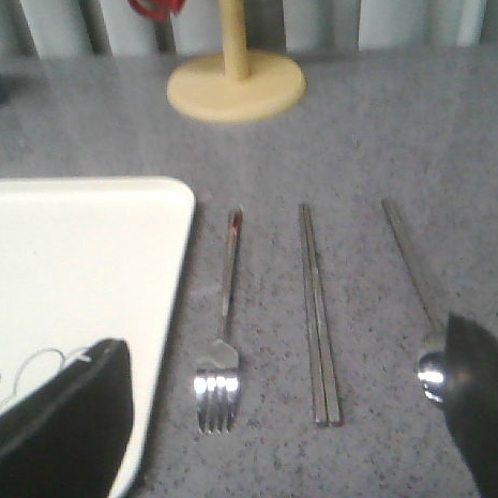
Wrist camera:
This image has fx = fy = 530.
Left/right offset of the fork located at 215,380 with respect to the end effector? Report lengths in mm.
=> Left: 42 millimetres
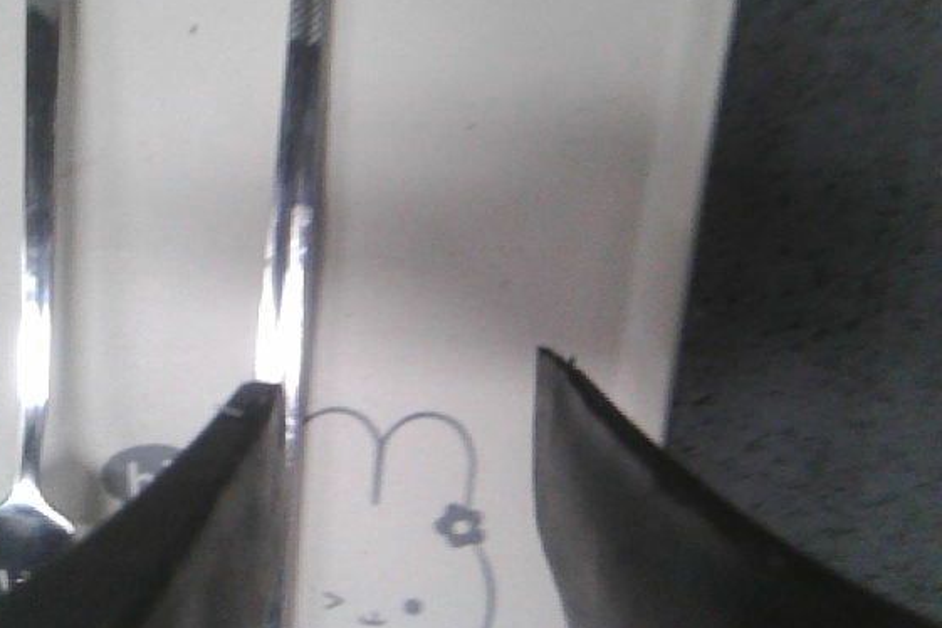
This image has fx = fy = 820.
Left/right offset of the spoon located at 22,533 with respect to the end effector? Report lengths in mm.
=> Left: 88 millimetres
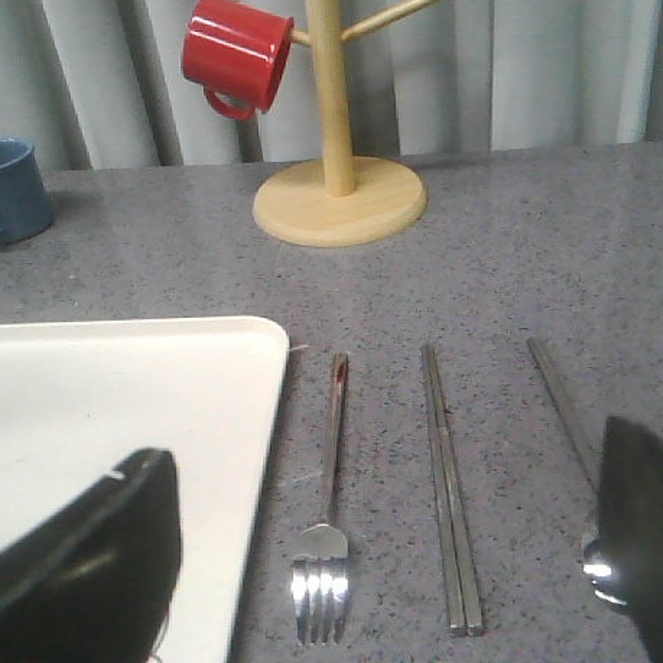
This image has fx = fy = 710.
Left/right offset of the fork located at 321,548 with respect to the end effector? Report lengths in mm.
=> Left: 32 millimetres
